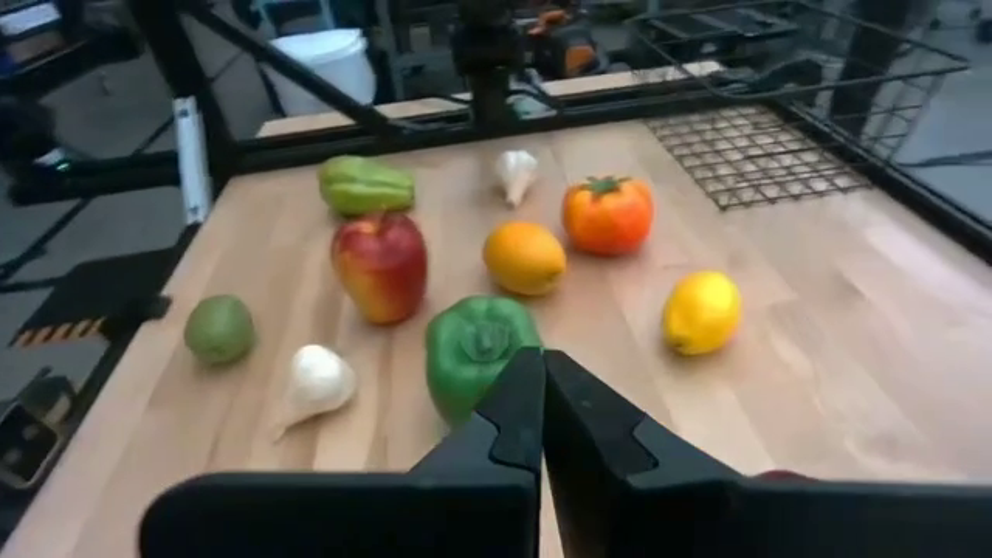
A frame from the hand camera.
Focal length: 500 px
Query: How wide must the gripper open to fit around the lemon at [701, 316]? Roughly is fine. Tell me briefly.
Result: It's about 0.05 meters across.
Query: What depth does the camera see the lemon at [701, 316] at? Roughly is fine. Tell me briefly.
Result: Around 0.34 meters.
